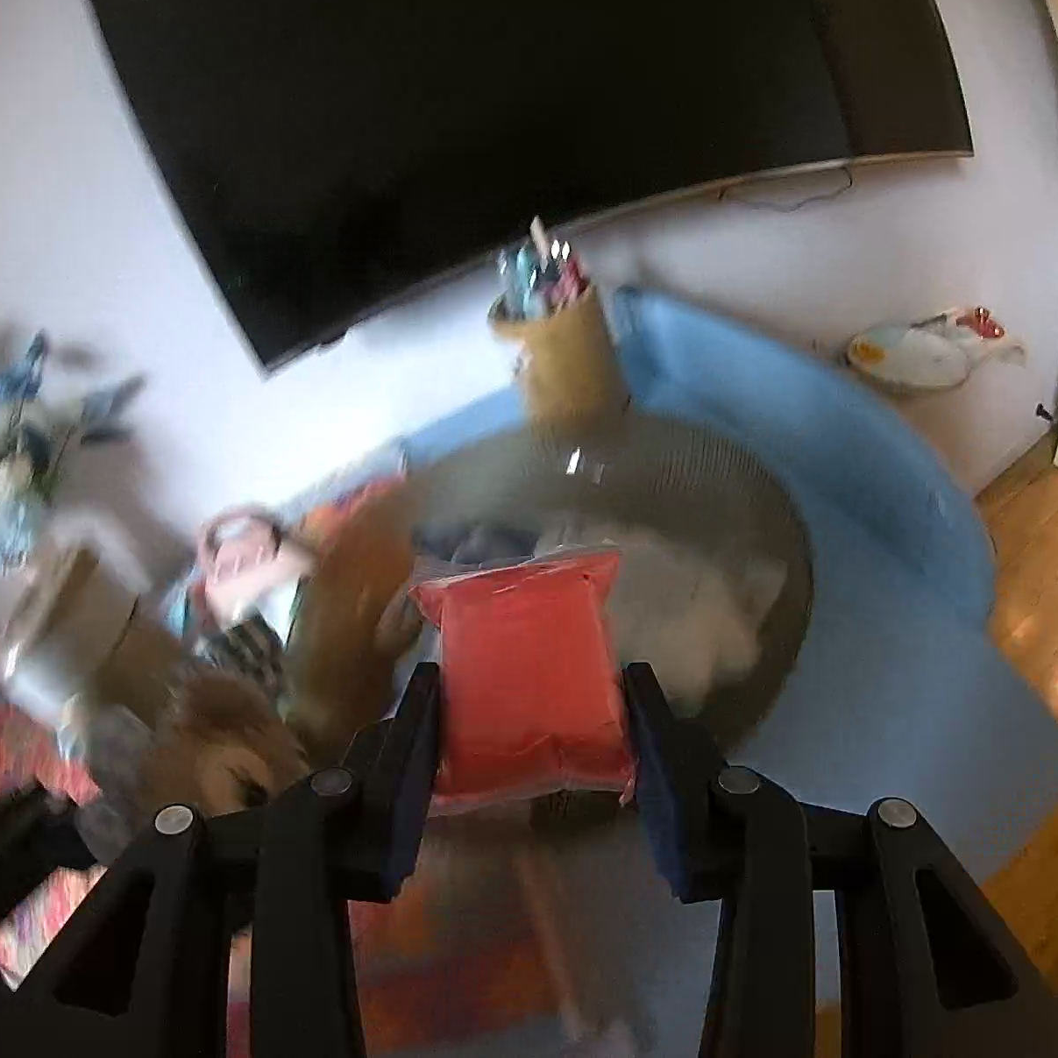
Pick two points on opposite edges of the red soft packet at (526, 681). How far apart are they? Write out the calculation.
True size: about 3.7 cm
Endpoints: (442, 690), (617, 672)
Size in the image = sqrt((617 - 442)^2 + (690 - 672)^2) = 176 px
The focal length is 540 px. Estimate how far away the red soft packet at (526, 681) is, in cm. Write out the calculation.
Depth = focal length * true size / size in the image = 540 * 3.7 / 176 = 11.4 cm
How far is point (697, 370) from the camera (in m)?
0.448
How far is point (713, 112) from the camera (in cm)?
37.3
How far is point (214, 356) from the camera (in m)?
0.474
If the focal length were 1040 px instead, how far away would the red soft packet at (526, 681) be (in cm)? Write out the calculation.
Depth = focal length * true size / size in the image = 1040 * 3.7 / 176 = 21.9 cm
